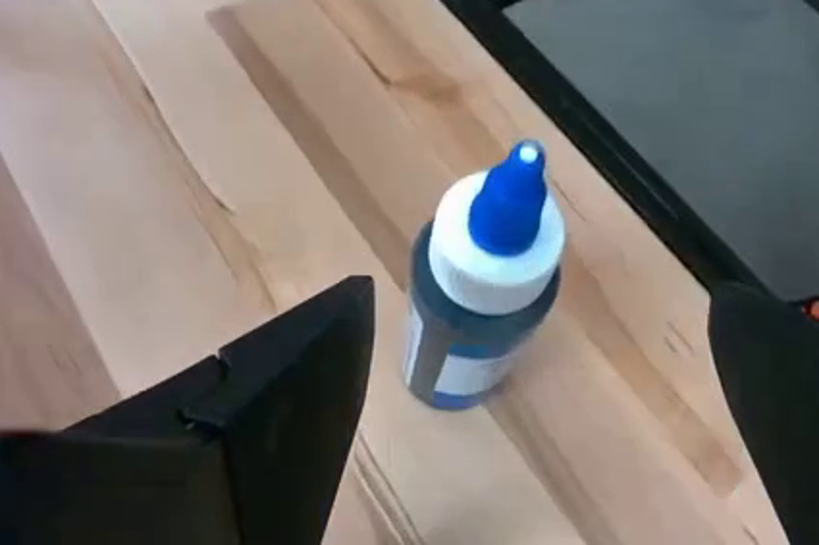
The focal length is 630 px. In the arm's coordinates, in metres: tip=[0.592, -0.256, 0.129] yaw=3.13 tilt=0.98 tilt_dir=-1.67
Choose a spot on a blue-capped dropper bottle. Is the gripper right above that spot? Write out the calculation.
Blue-capped dropper bottle: pixel (484, 274)
Where the gripper would land: (492, 461)
Offset right in the image ≈ -0.012 m
Offset up in the image ≈ 0.013 m
Image right, in the arm's axes = (cos(yaw), sin(yaw)) = (cos(3.13), sin(3.13)) = (-1.000, 0.012)
Image up, in the arm's axes = (-sin(yaw), cos(yaw)) = (-0.012, -1.000)
Move = offset right × image right + offset up × image up = -0.012 × (-1.000, 0.012) + 0.013 × (-0.012, -1.000) = (0.012, -0.013) m
Target = tip + move = (0.592, -0.256) + (0.012, -0.013) = (0.604, -0.269) m
Length of the move = √(0.012² + (-0.013)²) = 0.018 m
Lined up (within 0.02 m)? 0.018 < 0.02, so yes
